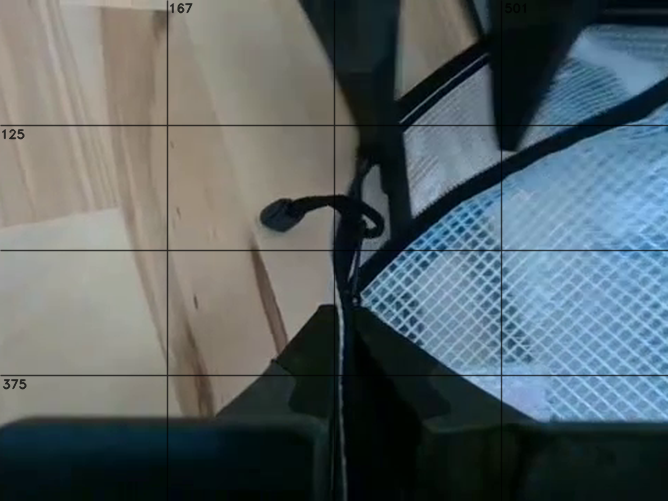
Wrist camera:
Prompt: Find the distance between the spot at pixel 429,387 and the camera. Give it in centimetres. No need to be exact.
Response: 7cm.

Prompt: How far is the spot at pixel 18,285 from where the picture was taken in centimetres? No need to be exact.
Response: 12cm.

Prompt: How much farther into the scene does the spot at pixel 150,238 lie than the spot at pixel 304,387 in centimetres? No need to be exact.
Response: 8cm.

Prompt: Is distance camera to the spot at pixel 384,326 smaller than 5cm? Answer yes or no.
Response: No.

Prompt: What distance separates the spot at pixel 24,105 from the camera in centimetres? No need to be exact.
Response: 13cm.

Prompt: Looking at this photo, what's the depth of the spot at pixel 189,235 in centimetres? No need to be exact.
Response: 15cm.

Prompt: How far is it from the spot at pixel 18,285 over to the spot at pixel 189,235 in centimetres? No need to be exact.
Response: 5cm.

